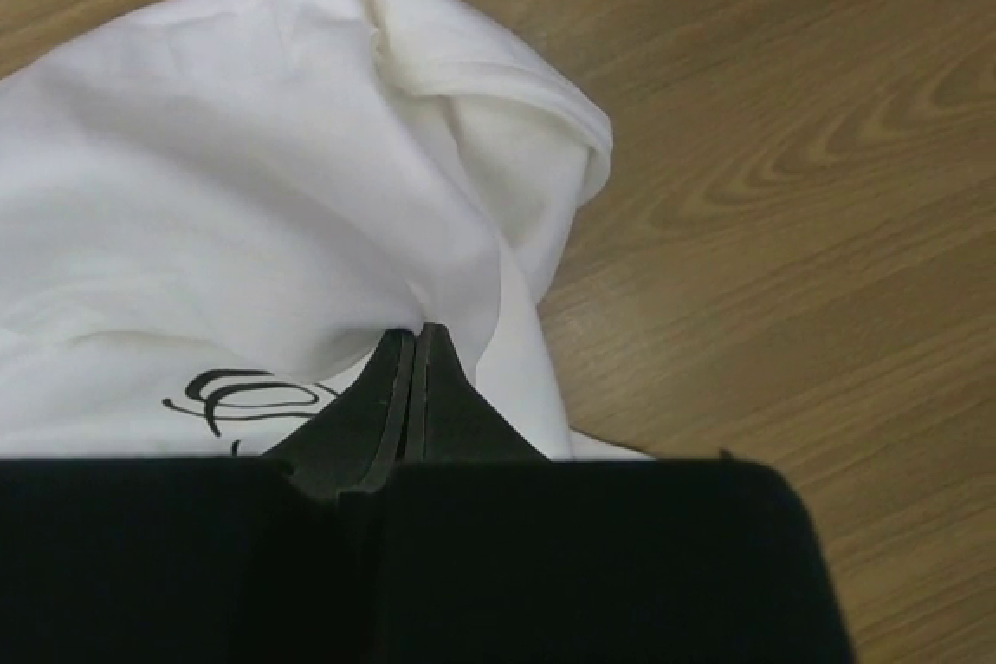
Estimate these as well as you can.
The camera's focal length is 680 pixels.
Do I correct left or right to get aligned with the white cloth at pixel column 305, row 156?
left
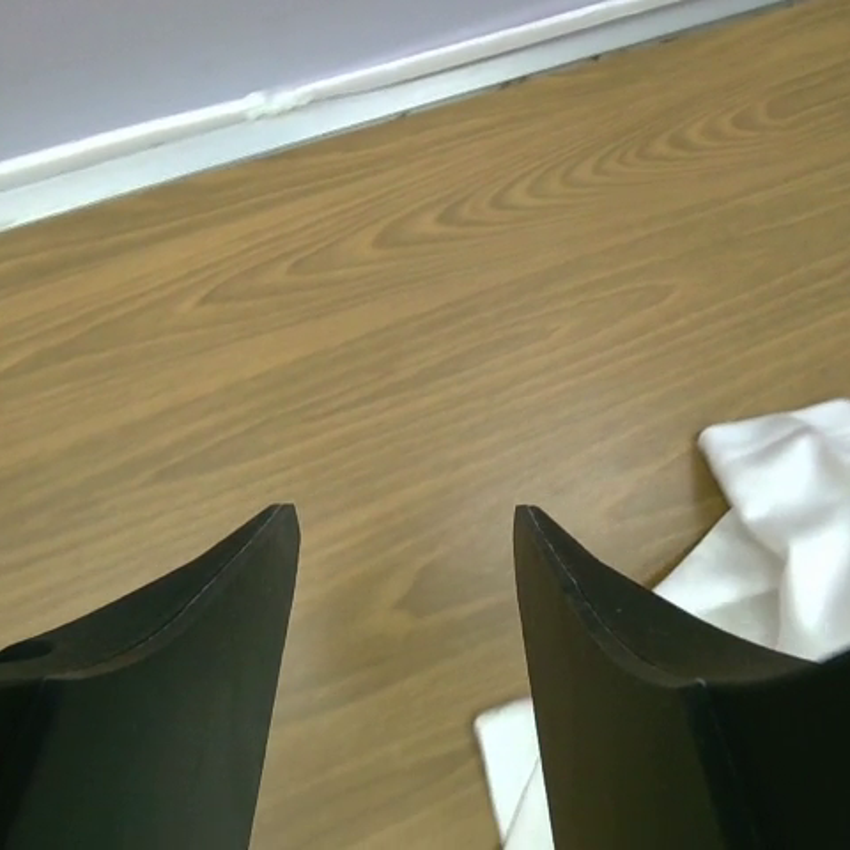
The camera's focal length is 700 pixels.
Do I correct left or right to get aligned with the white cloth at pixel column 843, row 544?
right
